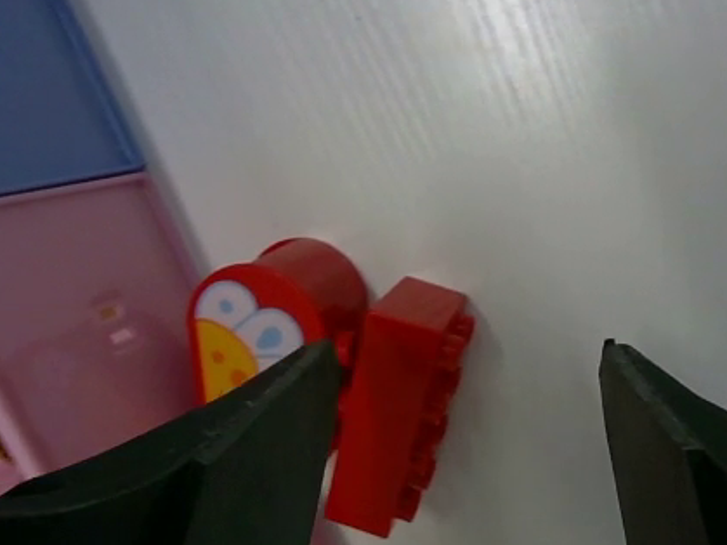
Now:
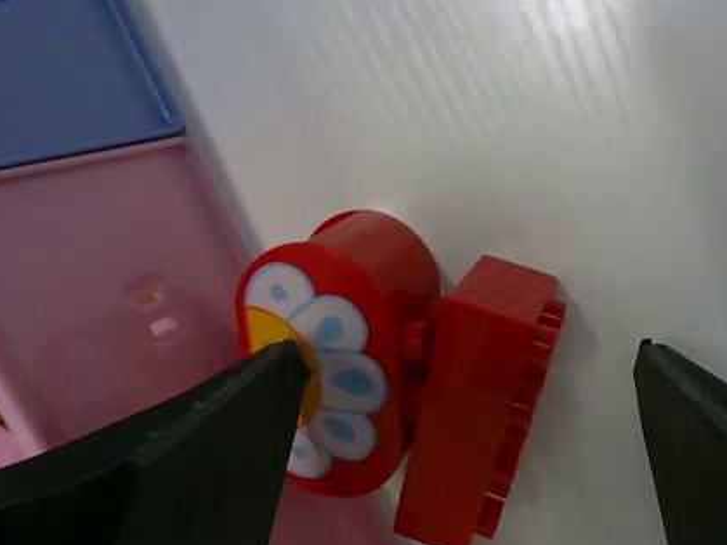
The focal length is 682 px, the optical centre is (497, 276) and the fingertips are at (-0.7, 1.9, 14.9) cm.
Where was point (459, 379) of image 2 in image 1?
[380, 382]
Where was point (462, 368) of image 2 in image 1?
[383, 372]
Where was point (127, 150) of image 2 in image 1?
[93, 183]
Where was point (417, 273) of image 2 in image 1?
[348, 291]
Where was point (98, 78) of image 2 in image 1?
[68, 121]
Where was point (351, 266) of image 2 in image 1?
[291, 285]
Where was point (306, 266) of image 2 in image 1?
[251, 284]
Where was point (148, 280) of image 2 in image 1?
[110, 296]
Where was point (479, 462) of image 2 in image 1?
[399, 455]
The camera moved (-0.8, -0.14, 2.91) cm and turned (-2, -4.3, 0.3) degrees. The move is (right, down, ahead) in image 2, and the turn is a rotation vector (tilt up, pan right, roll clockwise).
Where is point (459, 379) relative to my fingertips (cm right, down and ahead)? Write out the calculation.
Match in image 1: (380, 382)
Lens distortion: small
Without the rotation = (380, 382) rotated by (2, 4.3, -0.3) degrees = (433, 357)
Shift in x = 433 - 459 = -26 px
Pixels from centre = 433 - 497 = -64 px
Depth = (focal length * move right - pixels from centre * move ahead) / shift = (682 * (-0.8) - (-64) * 2.91) / (-26) = (-545.6 - (-186.24)) / (-26) = -359.36 / (-26) = 13.8 cm
Right of the camera = (x - centre x) * depth / focal length = (459 - 497) * 13.8 / 682 = -0.8 cm
Down from the camera = (y - centre y) * depth / focal length = (379 - 276) * 13.8 / 682 = 2.1 cm
Offset = (right, down, depth) - fingertips = (-0.8, 2.1, 13.8) - (-0.7, 1.9, 14.9) = (-0.1, 0.2, -1.1) cm
Between the fingers? yes
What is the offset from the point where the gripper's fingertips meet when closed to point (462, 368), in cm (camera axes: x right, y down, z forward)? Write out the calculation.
Match in image 1: (383, 372)
Lens distortion: small
Without the rotation = (383, 372) rotated by (2, 4.3, -0.3) degrees = (436, 347)
Shift in x = 436 - 462 = -26 px
Pixels from centre = 436 - 497 = -61 px
Depth = (focal length * move right - pixels from centre * move ahead) / shift = (682 * (-0.8) - (-61) * 2.91) / (-26) = (-545.6 - (-177.51)) / (-26) = -368.09 / (-26) = 14.2 cm
Right of the camera = (x - centre x) * depth / focal length = (462 - 497) * 14.2 / 682 = -0.7 cm
Down from the camera = (y - centre y) * depth / focal length = (368 - 276) * 14.2 / 682 = 1.9 cm
Offset = (right, down, depth) - fingertips = (-0.7, 1.9, 14.2) - (-0.7, 1.9, 14.9) = (0.0, 0.0, -0.7) cm
Between the fingers? yes
